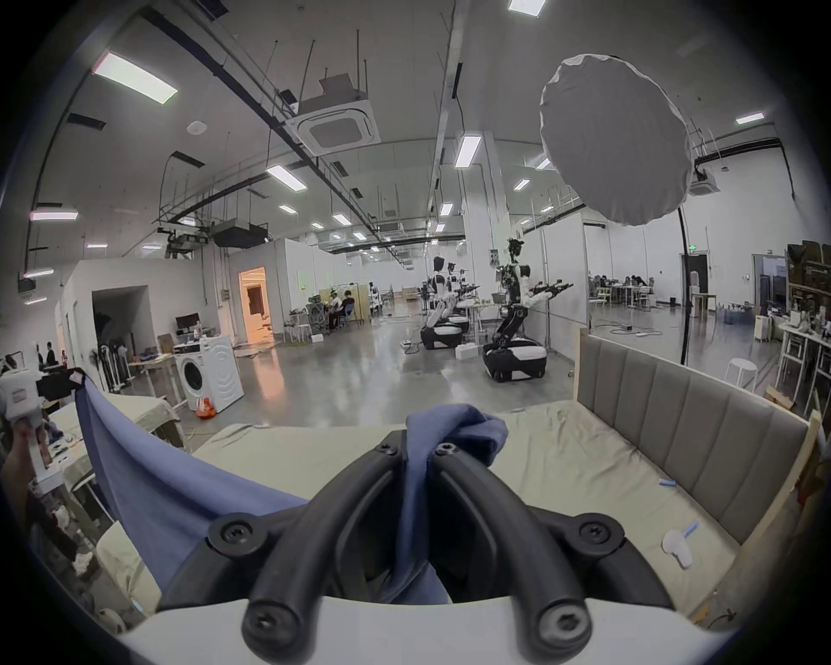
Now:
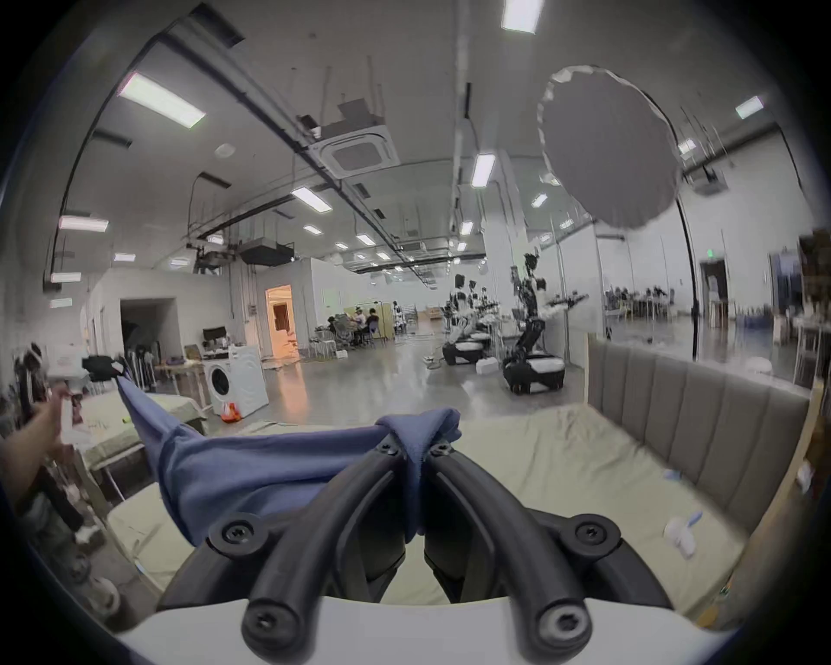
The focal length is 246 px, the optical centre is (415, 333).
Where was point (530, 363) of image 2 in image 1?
[512, 350]
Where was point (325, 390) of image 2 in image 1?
[302, 377]
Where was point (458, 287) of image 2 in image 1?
[437, 270]
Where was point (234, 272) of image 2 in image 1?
[206, 255]
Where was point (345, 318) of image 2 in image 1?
[319, 301]
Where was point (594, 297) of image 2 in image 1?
[578, 286]
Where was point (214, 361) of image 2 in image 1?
[186, 355]
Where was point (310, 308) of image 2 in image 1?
[284, 290]
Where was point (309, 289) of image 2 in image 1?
[283, 271]
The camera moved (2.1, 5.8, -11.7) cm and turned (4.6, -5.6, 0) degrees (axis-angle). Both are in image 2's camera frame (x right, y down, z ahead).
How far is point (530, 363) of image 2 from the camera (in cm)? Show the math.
Match in image 1: (512, 350)
Lens distortion: too large to triangulate
Depth by eye: about 253.6 cm
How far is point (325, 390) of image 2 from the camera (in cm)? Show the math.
Match in image 1: (302, 377)
Lens distortion: too large to triangulate
Depth by eye: about 359.1 cm
